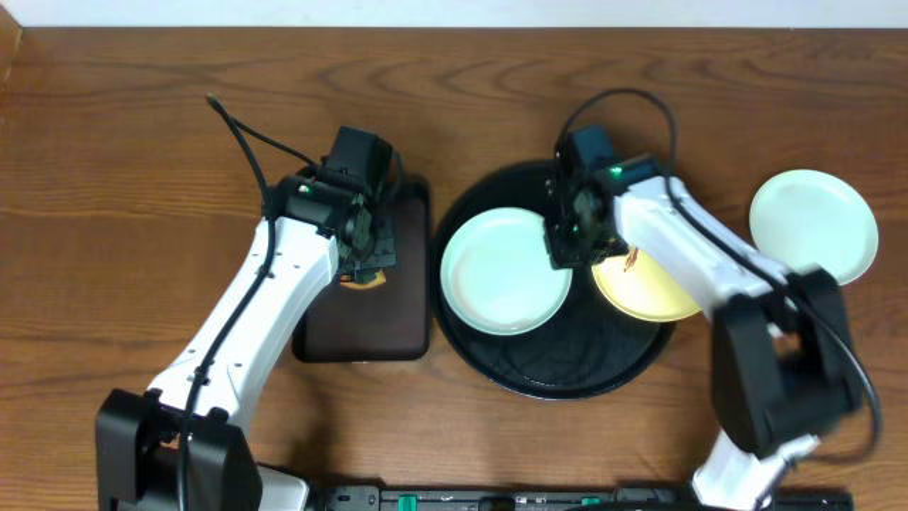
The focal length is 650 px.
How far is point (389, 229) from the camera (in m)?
0.74
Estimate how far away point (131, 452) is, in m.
0.42
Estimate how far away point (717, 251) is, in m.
0.53
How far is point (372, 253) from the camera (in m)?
0.73
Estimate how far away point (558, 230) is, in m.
0.81
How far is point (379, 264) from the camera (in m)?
0.73
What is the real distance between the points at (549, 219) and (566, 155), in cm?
10.1
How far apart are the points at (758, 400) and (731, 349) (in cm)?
4.1
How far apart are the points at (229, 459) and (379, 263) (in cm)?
34.7
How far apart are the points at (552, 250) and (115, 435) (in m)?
0.53
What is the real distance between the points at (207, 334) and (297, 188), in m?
0.16
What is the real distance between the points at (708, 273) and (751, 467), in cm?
17.4
